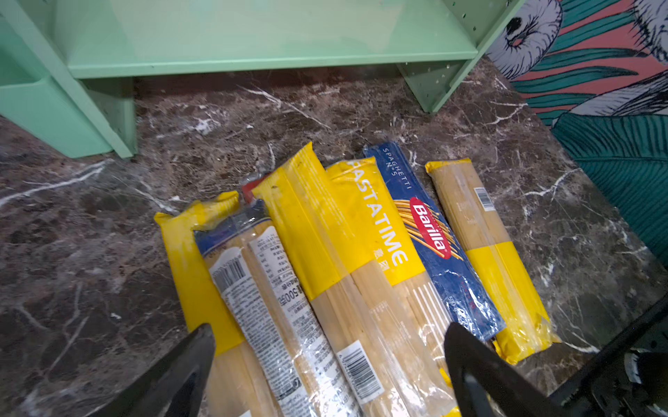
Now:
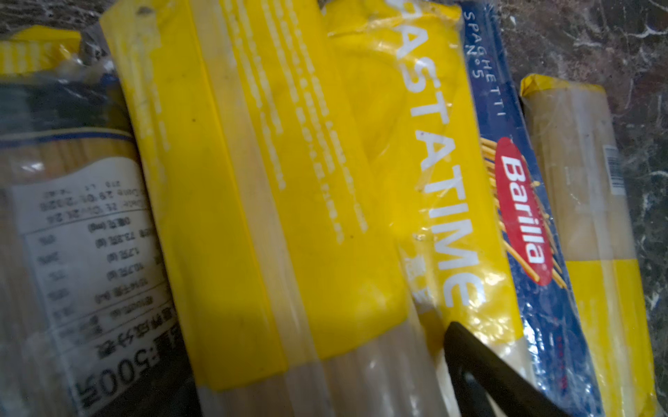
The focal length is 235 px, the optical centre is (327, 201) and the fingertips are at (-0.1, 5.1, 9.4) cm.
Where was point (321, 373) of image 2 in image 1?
[350, 278]
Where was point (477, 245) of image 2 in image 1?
[399, 239]
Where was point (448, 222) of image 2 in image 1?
[386, 233]
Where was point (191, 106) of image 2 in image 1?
[296, 212]
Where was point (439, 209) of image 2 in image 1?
[382, 229]
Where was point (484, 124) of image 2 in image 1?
[402, 194]
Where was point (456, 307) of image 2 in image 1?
[397, 264]
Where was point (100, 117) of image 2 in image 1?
[264, 214]
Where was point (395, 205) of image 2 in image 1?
[365, 230]
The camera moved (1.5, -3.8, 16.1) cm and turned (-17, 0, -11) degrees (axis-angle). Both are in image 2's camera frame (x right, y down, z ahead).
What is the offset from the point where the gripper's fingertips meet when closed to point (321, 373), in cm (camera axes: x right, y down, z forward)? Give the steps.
Match in image 1: (350, 278)
Lens distortion: small
Without the rotation = (350, 278) rotated by (17, 0, 11) degrees = (341, 209)
Disparity in y = 209 - 373 = -164 px
Pixels from centre = 209 - 201 = 8 px
Depth = (focal length × move down - pixels from centre × move ahead) / disparity = (235 × (-3.8) - 8 × 16.1) / (-164) = (-893 - 128.8) / (-164) = -1021.8 / (-164) = 6.2 cm
Right of the camera ≈ -0.2 cm
Down from the camera ≈ 4.3 cm
Offset = (right, down, depth) - fingertips = (-0.2, 4.3, 6.2) - (-0.1, 5.1, 9.4) = (-0.1, -0.8, -3.2) cm
Between the fingers? no
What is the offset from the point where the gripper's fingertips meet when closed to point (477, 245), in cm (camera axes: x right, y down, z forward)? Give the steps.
Match in image 1: (399, 239)
Lens distortion: small
Without the rotation = (399, 239) rotated by (17, 0, 11) degrees = (396, 182)
Disparity in x = 396 - 477 = -81 px
Pixels from centre = 396 - 327 = 69 px
Depth = (focal length × move right - pixels from centre × move ahead) / disparity = (235 × 1.5 - 69 × 16.1) / (-81) = (352.5 - 1110.9) / (-81) = -758.4 / (-81) = 9.4 cm
Right of the camera = (x - centre x) × depth / focal length = (477 - 327) × 9.4 / 235 = 6.0 cm
Down from the camera = (y - centre y) × depth / focal length = (245 - 201) × 9.4 / 235 = 1.8 cm
Offset = (right, down, depth) - fingertips = (6.0, 1.8, 9.4) - (-0.1, 5.1, 9.4) = (6.1, -3.3, 0.0) cm
Between the fingers? no
